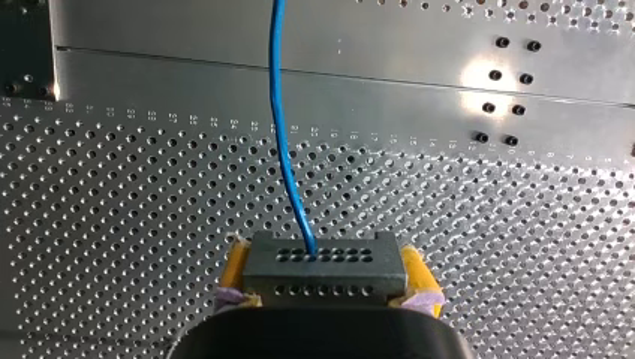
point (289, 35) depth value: 42.0cm
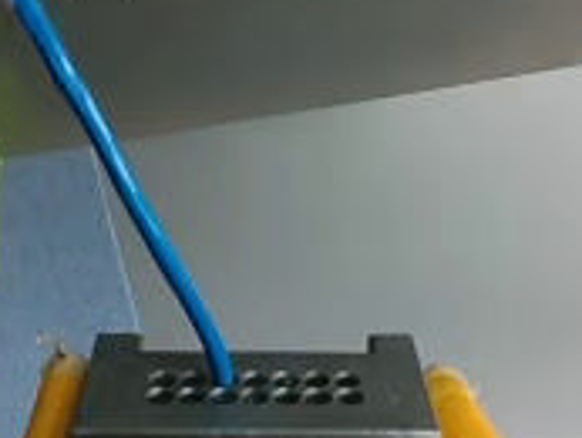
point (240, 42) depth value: 35.3cm
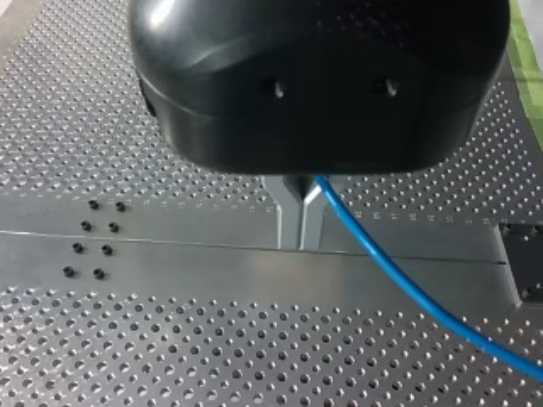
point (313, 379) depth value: 45.2cm
